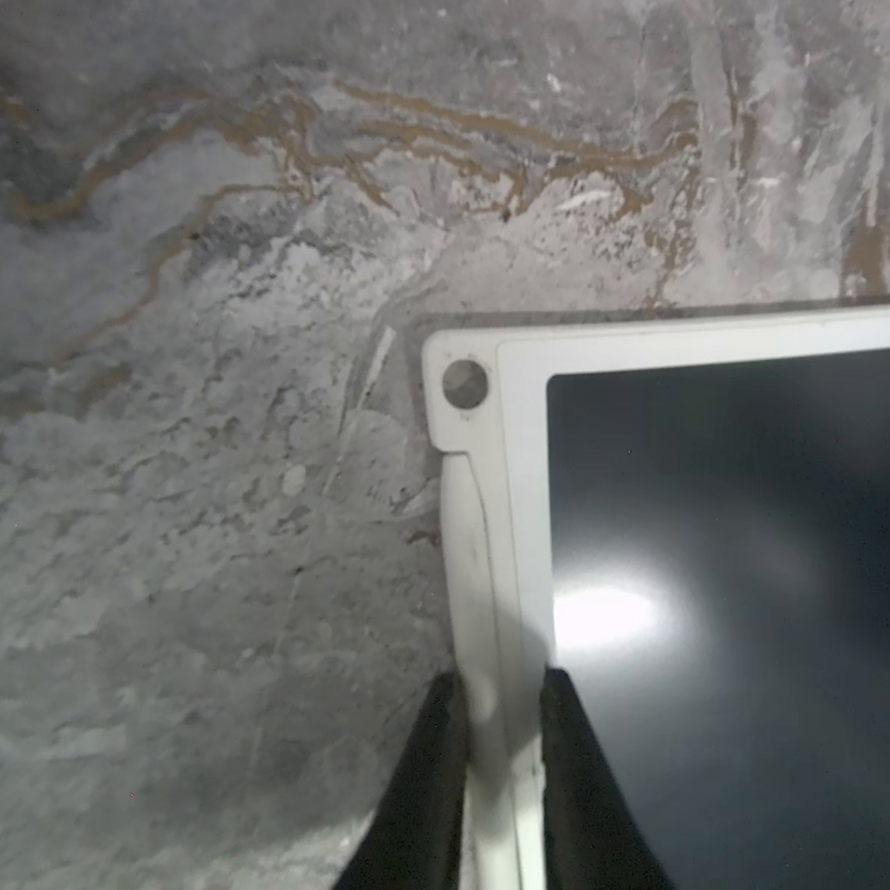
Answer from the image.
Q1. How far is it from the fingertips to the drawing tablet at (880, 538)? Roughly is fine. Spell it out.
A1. Eighty millimetres

